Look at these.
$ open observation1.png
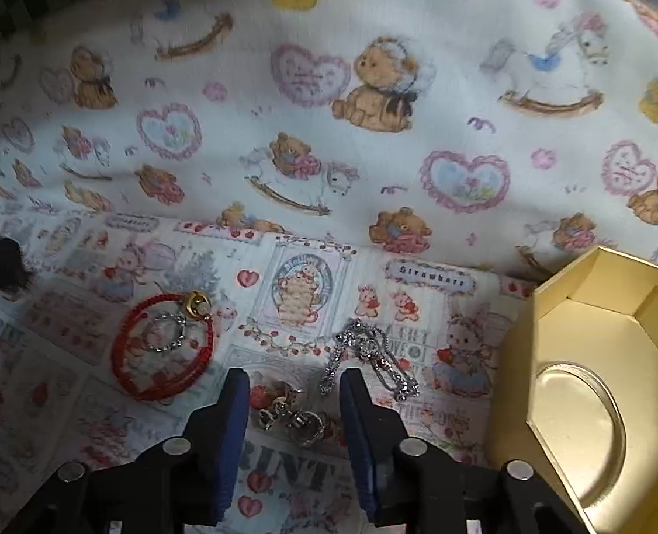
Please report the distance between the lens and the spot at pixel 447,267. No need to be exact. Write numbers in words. one hundred sixty-six millimetres
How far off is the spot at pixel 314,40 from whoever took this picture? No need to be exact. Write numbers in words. one hundred two millimetres
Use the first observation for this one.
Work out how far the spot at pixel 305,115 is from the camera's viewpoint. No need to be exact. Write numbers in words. one hundred twenty-eight millimetres
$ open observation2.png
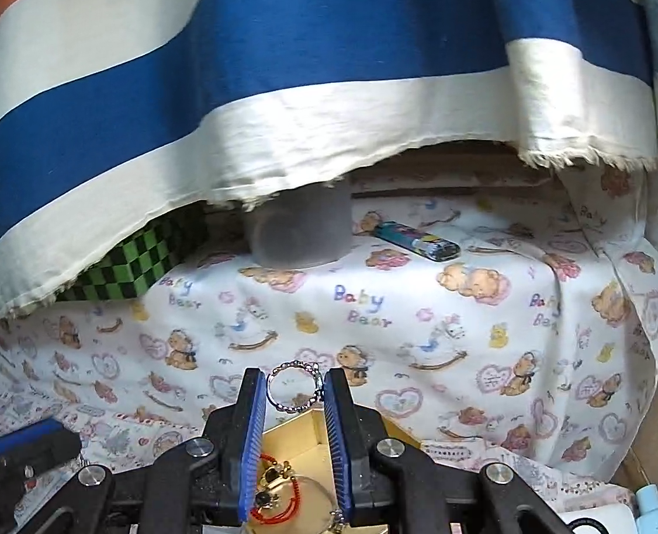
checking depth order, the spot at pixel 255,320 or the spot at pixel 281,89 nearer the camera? the spot at pixel 281,89
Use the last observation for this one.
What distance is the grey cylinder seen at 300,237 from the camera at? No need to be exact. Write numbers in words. two hundred thirty-seven millimetres
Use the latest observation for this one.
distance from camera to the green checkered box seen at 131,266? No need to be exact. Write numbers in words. two hundred sixteen millimetres
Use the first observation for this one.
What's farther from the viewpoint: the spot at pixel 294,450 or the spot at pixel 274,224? the spot at pixel 274,224
